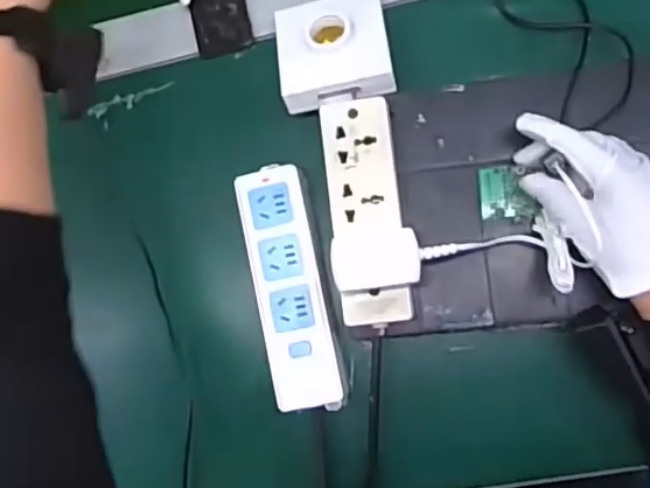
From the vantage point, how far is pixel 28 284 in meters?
0.429

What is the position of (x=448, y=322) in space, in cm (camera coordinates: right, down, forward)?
(9.5, 6.0, 51.7)

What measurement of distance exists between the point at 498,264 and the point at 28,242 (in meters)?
0.336

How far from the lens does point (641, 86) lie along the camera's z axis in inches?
19.76

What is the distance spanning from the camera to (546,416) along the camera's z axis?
1.755 feet

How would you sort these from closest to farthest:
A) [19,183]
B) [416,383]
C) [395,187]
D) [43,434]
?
[43,434] → [19,183] → [395,187] → [416,383]

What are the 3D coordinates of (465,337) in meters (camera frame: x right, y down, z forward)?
(0.115, 0.077, 0.557)

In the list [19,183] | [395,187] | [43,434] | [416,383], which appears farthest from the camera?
[416,383]

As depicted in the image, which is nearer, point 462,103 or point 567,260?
point 567,260

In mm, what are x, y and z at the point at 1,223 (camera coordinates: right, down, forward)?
(-205, -13, 430)

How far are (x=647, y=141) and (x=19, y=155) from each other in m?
0.444

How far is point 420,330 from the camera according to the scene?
0.524 metres

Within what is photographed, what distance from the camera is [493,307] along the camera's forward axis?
1.685 feet

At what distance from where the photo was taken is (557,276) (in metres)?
0.462

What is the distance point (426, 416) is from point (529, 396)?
0.086 m

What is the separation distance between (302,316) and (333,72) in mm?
192

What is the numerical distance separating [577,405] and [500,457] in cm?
7.7

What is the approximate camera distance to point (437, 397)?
566mm

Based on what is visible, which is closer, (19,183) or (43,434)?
(43,434)

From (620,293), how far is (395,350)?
19.2 centimetres

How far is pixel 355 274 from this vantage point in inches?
18.67

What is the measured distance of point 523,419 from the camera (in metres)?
0.544

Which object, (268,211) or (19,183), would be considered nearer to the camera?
(19,183)
